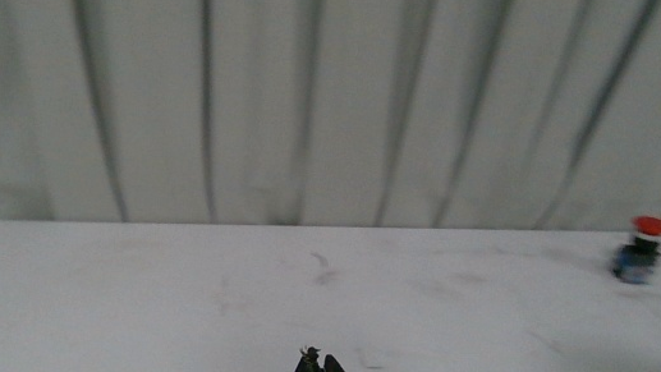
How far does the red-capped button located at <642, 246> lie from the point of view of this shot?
Roughly 58.2cm from the viewpoint.

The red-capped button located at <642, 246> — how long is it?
close to 8.2cm

